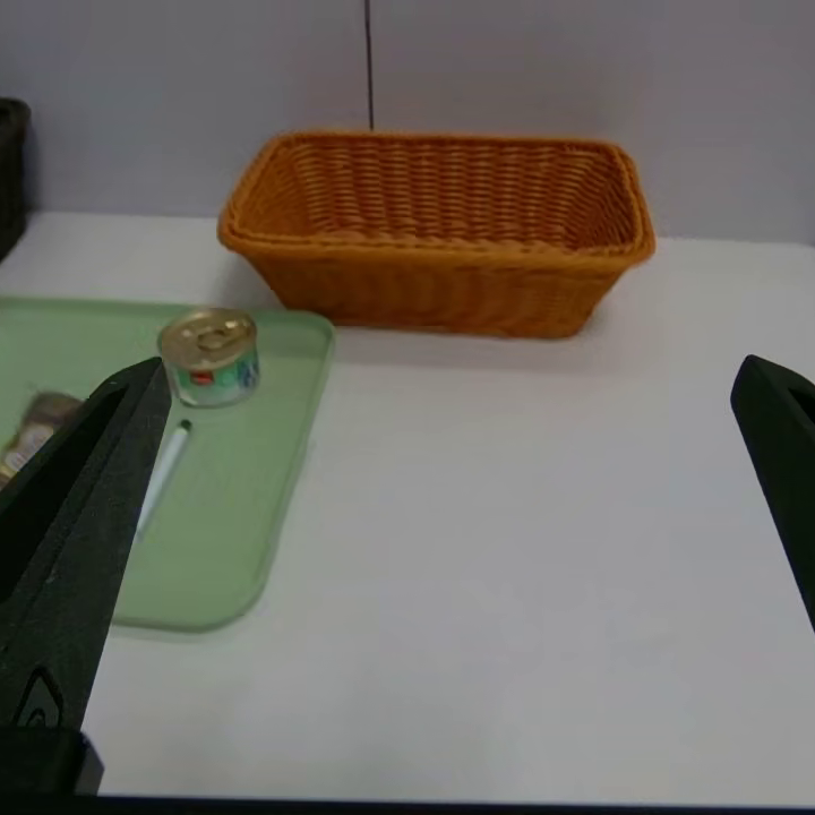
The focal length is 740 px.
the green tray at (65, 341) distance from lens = 0.535 m.
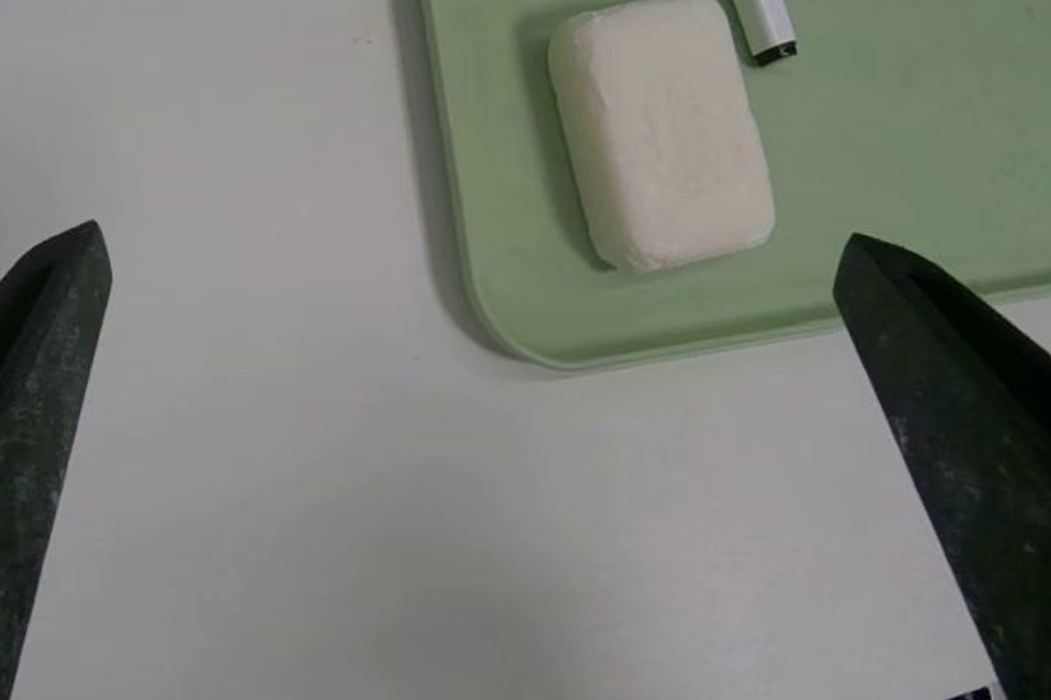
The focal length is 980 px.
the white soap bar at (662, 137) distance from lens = 0.310 m.
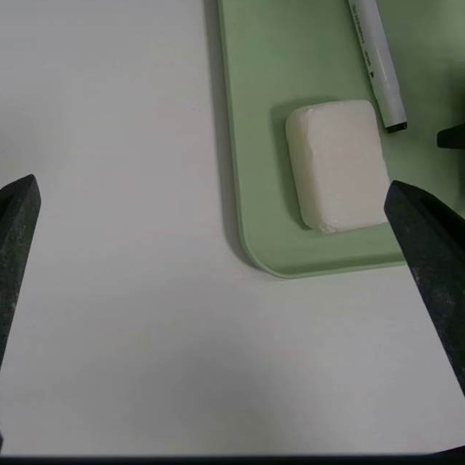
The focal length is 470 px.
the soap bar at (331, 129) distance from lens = 0.306 m.
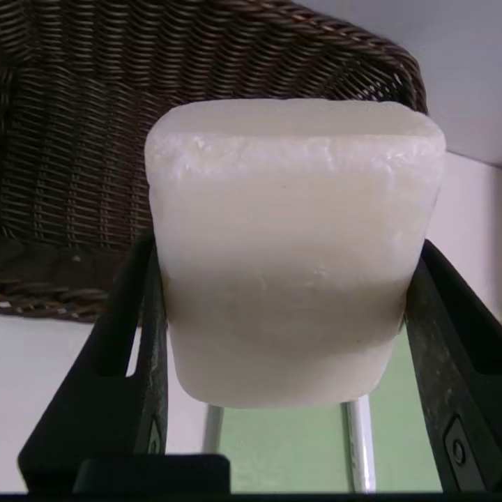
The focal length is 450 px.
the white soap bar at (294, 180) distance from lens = 0.095 m.
